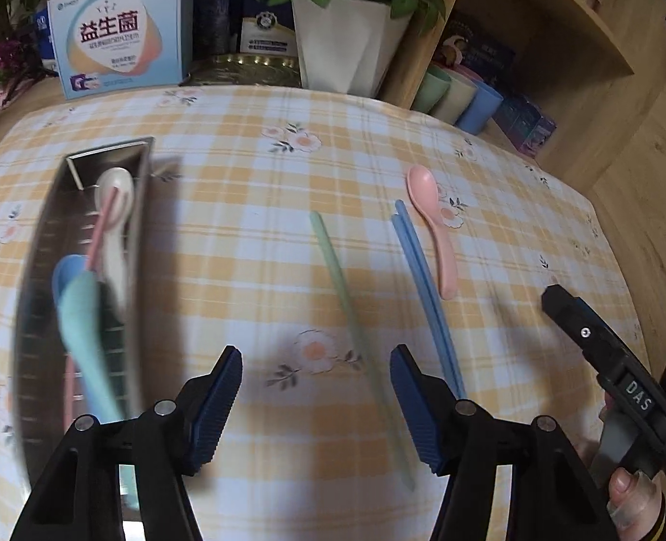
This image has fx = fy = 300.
3D distance between the surface at (301, 191) and the surface at (121, 323)	19.1 centimeters
the surface at (427, 268) vs the surface at (262, 354) closest	The surface at (262, 354)
depth diff the surface at (535, 212) - the surface at (209, 204)	14.5 centimeters
